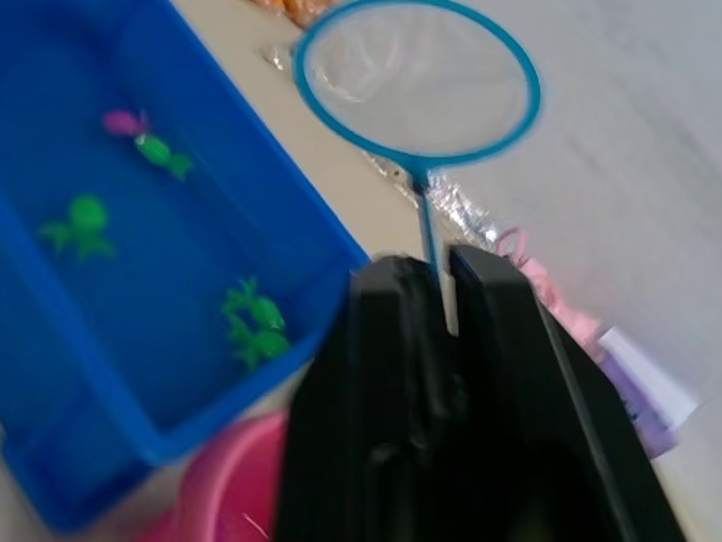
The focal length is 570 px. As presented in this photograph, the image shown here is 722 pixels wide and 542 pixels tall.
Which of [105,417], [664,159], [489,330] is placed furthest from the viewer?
[664,159]

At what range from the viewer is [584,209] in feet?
2.113

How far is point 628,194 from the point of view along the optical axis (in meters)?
0.625

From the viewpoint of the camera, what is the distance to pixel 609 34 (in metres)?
0.599

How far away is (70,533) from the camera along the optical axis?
21.5 centimetres

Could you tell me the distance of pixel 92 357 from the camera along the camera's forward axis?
177 mm

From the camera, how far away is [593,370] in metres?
0.066

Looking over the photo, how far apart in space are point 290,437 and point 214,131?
312 mm

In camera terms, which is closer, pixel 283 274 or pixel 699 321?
pixel 283 274

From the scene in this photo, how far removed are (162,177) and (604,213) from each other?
492 millimetres

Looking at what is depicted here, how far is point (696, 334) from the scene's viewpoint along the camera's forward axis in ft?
2.051

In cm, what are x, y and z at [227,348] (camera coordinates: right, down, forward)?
(-7.2, 4.2, 31.0)

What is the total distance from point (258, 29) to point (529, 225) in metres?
0.372

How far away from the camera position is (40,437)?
0.680 feet

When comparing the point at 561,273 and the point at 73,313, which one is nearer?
the point at 73,313

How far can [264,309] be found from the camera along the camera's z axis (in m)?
0.325

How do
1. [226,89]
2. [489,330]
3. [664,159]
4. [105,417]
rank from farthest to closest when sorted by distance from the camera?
[664,159] > [226,89] > [105,417] > [489,330]

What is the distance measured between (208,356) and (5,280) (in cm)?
12.4

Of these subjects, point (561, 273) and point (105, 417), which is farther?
point (561, 273)

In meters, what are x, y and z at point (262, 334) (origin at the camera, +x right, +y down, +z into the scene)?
(-0.055, 0.035, 0.321)

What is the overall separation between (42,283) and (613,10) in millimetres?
623

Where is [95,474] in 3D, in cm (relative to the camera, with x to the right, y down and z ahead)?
(-9.2, 7.0, 19.7)
